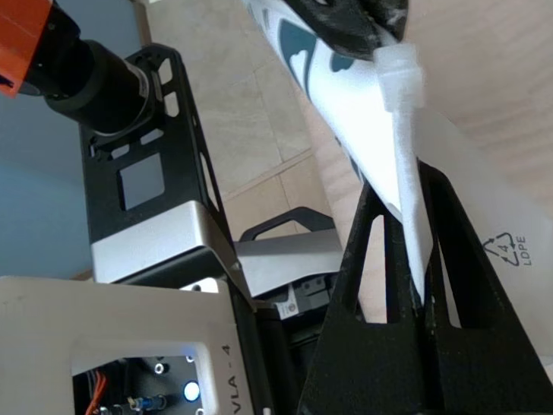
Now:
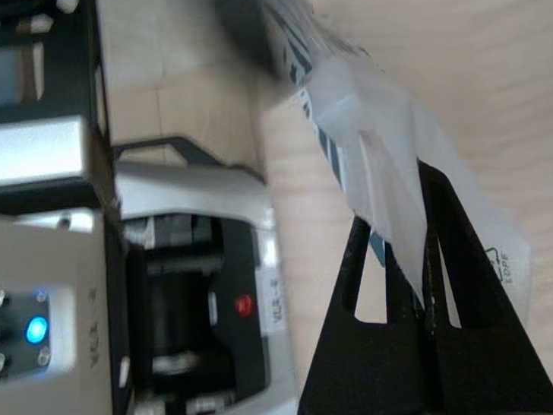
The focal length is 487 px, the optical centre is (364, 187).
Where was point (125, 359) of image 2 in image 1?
[268, 407]
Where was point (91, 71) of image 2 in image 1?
[196, 158]
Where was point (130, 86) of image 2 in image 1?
[258, 179]
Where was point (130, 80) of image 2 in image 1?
[257, 175]
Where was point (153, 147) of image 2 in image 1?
[282, 224]
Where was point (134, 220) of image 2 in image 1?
[276, 291]
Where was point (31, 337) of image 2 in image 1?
[189, 396]
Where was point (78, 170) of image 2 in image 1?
[199, 243]
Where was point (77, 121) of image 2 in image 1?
[192, 205]
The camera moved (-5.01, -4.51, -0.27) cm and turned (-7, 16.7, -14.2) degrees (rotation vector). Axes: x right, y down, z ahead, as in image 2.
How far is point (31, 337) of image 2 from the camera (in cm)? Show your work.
Match in image 1: (189, 396)
Lens distortion: too large to triangulate
Estimated depth ≈ 42.2 cm
